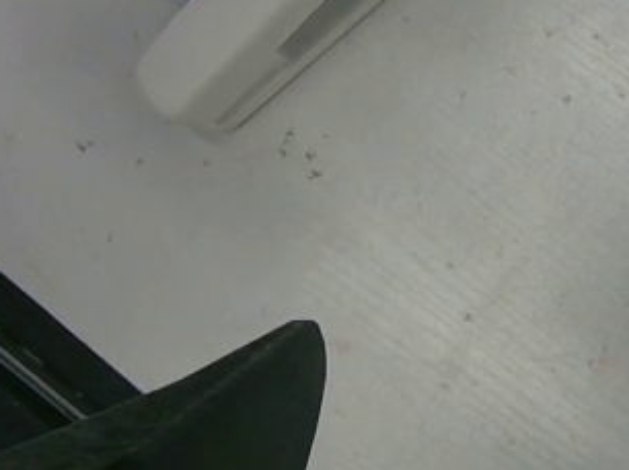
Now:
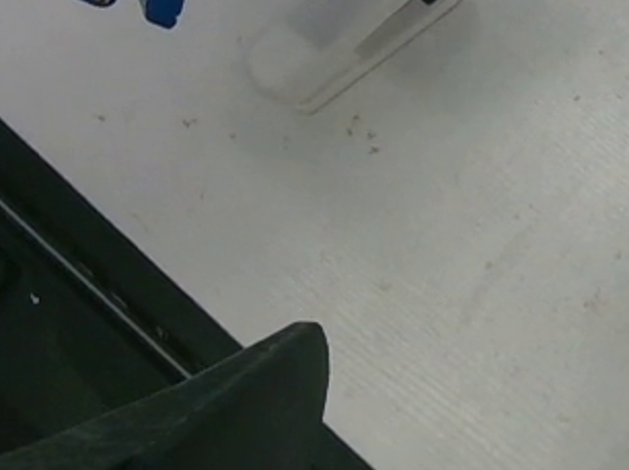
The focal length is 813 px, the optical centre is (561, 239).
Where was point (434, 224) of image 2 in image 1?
[397, 266]
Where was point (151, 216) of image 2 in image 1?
[50, 265]
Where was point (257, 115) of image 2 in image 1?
[167, 134]
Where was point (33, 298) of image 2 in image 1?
out of view
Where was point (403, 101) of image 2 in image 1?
[347, 110]
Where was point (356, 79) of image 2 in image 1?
[286, 83]
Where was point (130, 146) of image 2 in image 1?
[16, 178]
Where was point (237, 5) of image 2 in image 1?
out of view
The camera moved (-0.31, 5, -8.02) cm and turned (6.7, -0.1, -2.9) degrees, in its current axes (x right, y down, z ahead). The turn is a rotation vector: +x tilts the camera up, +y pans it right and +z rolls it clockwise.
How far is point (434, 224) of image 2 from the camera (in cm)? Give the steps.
In image 1: (397, 266)
Lens distortion: small
Corrected for the turn = (397, 266) rotated by (-6.7, 0.1, 2.9) degrees = (393, 353)
Disparity in y = 353 − 224 = 129 px
Pixels from centre = 353 − 239 = 114 px
Depth = (focal length × move down − pixels from centre × move ahead) / disparity = (813 × 5 − 114 × (-8.02)) / 129 = (4065 − (-914.28)) / 129 = 4979.28 / 129 = 38.6 cm
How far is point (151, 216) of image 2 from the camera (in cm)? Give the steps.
In image 1: (50, 265)
Lens distortion: too large to triangulate
Depth by eye ≈ 40.6 cm
